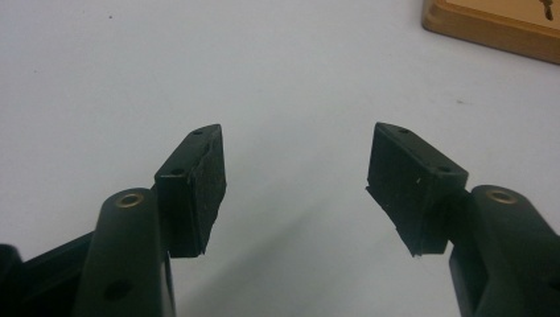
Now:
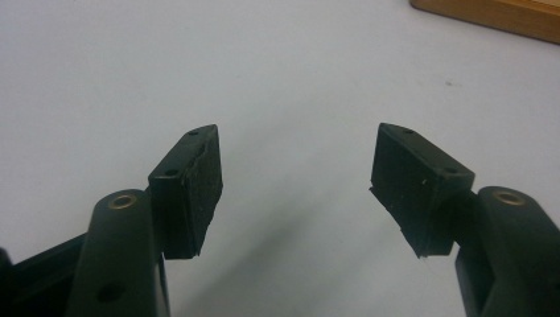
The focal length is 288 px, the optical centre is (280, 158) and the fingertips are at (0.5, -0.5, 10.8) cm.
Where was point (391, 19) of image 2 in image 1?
[404, 39]
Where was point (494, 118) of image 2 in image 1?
[503, 134]
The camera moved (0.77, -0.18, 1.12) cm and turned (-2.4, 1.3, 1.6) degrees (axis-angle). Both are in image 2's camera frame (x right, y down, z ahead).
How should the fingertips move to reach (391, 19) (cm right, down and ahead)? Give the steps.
Match in image 1: (404, 39)
Lens distortion: small
Without the rotation = (404, 39) rotated by (2.4, -1.3, -1.6) degrees = (395, 22)
Shift in x = 395 − 391 = 4 px, too small to triangulate
Depth by eye ≈ 21.9 cm
Right of the camera ≈ 8.6 cm
Down from the camera ≈ -10.7 cm
Offset = (right, down, depth) − fingertips = (8.6, -10.7, 21.9) − (0.5, -0.5, 10.8) = (8.1, -10.2, 11.1) cm
Between the fingers? no
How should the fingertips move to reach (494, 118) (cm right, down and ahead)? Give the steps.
Match in image 1: (503, 134)
Lens distortion: small
Without the rotation = (503, 134) rotated by (2.4, -1.3, -1.6) degrees = (493, 116)
Shift in y = 116 − 118 = -2 px, too small to triangulate
Depth by eye ≈ 18.5 cm
Right of the camera ≈ 14.0 cm
Down from the camera ≈ -2.6 cm
Offset = (right, down, depth) − fingertips = (14.0, -2.6, 18.5) − (0.5, -0.5, 10.8) = (13.5, -2.1, 7.7) cm
Between the fingers? no
